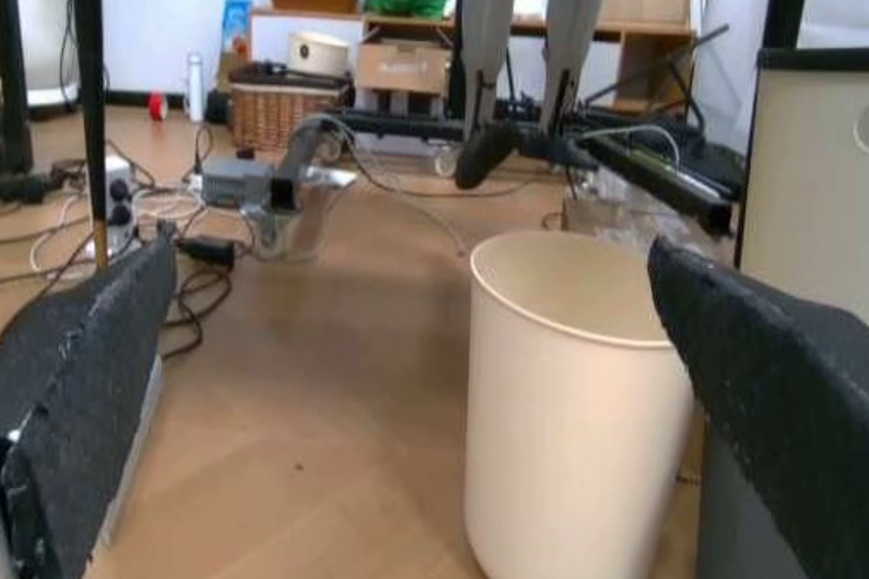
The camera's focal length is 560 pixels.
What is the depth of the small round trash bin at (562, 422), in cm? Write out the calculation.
Physical size ≈ 19.1 cm
Edge pixels: (467, 420), (685, 426)
Size in pixels = √((685 - 467)² + (426 - 420)²) = 218 px
Depth = focal length × physical size / size in pixels = 560 × 19.1 / 218 = 49.1 cm
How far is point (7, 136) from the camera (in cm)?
165.9
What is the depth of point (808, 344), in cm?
7.9
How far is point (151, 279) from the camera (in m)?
0.111
